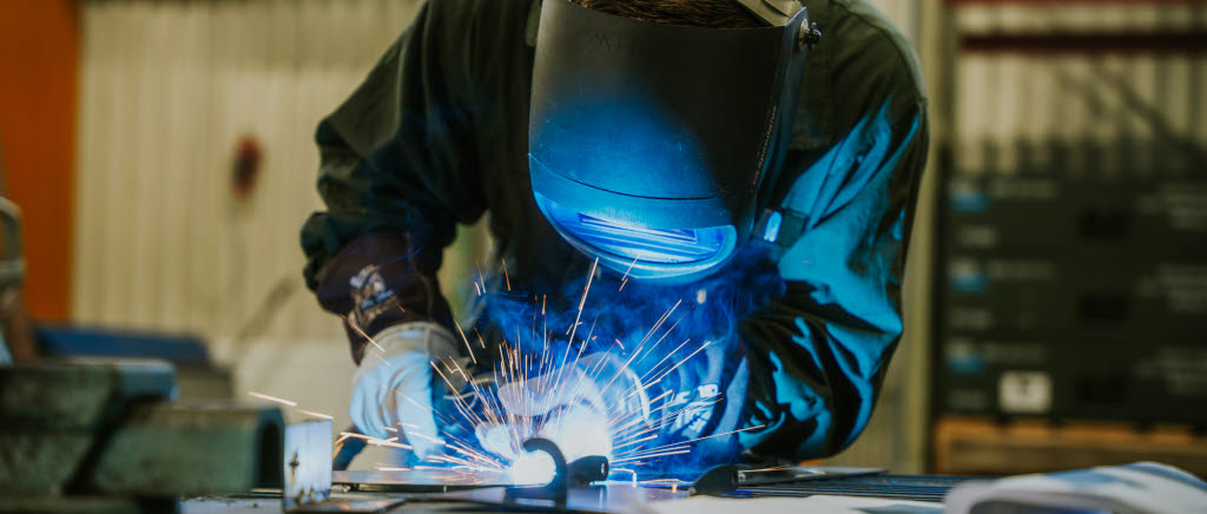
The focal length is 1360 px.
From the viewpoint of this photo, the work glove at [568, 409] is 119.7 centimeters away.
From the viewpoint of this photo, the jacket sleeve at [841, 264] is 135.7 centimeters away.
